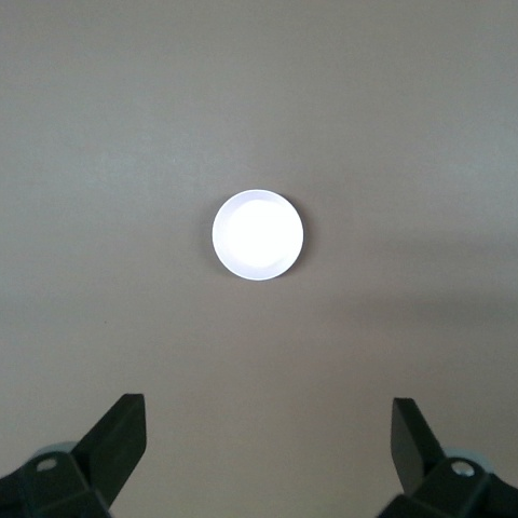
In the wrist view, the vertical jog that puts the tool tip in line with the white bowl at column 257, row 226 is 0.077 meters up.
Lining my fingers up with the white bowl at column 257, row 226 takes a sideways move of 0.044 meters left.
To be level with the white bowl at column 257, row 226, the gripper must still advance 0.430 meters.
